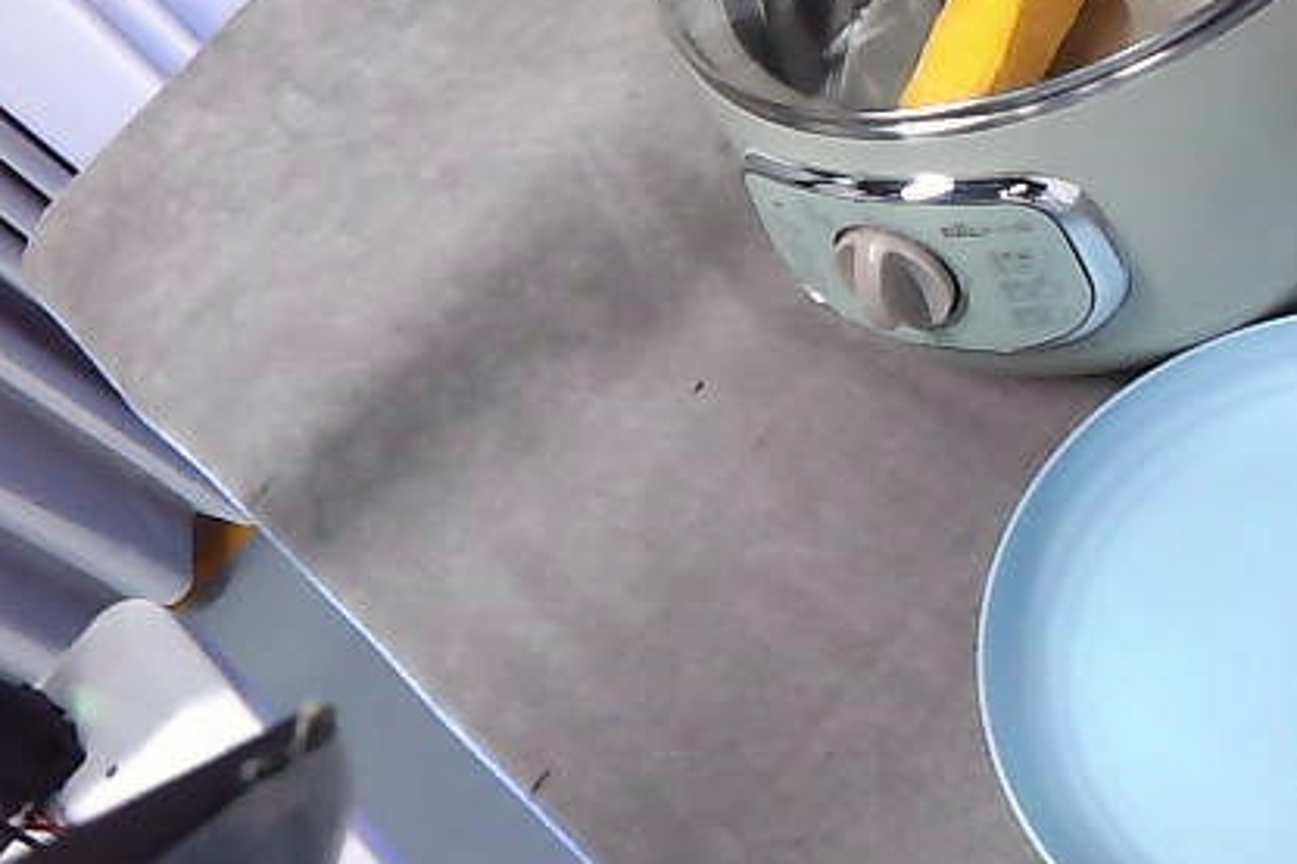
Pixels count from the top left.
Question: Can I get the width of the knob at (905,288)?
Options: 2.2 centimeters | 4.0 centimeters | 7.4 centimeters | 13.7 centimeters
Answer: 4.0 centimeters

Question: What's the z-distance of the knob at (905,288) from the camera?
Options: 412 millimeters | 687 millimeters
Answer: 412 millimeters

